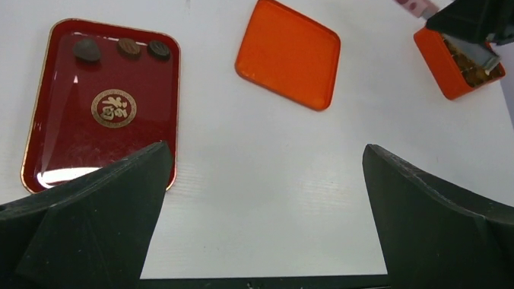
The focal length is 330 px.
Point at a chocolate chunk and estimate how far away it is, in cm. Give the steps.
Pixel: (87, 52)
Endpoints: (80, 40), (91, 62)
Size in the image = sqrt((91 - 80)**2 + (62 - 40)**2) = 25 px
True size ~ 3.2 cm
Distance from the camera = focal length * true size / size in the image = 330 * 3.2 / 25 = 42.2 cm
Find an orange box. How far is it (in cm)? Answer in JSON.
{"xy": [460, 76], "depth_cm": 71.7}
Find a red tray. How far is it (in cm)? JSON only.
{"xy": [80, 139], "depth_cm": 41.3}
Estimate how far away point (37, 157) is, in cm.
38.6
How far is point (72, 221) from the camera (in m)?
0.079
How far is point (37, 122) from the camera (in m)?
0.396
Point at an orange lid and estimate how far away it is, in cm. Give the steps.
Pixel: (290, 48)
Endpoints: (245, 33), (335, 73)
Size in the image = sqrt((335 - 245)**2 + (73 - 33)**2) = 98 px
True size ~ 18.7 cm
Distance from the camera = focal length * true size / size in the image = 330 * 18.7 / 98 = 63.0 cm
